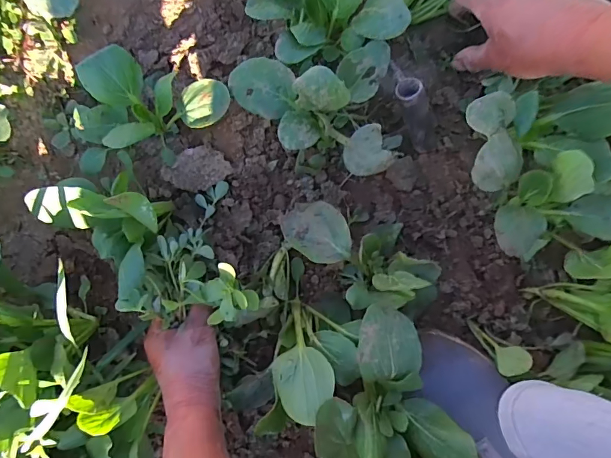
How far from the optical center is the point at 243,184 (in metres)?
0.45

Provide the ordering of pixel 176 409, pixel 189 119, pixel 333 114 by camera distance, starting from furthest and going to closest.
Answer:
pixel 333 114 > pixel 189 119 > pixel 176 409

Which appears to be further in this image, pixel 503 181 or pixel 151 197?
pixel 151 197

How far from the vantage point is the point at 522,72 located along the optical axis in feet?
1.18

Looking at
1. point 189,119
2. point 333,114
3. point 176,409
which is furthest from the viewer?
point 333,114

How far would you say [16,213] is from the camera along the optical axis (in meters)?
0.43

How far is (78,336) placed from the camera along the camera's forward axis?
0.39 m

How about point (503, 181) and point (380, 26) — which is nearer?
point (380, 26)

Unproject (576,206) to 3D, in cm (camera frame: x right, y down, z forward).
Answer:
(24.9, -2.1, 40.2)

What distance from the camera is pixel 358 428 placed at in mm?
365

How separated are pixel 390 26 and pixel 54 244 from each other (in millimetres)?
406

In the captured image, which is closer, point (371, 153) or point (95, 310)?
point (371, 153)

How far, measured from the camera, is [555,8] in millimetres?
336

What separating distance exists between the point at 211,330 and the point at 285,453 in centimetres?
17.2

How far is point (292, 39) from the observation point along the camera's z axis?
0.37 metres

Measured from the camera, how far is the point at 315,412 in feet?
1.15

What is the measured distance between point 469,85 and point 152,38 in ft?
1.14

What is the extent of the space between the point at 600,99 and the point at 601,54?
77mm

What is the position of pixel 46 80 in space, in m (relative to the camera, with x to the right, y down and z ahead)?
(-0.283, -0.163, 0.421)

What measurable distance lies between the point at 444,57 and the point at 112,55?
0.34 m

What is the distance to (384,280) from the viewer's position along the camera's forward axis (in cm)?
38.4

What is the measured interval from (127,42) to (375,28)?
0.857 ft

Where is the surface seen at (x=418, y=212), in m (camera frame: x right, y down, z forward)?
(0.120, -0.018, 0.450)
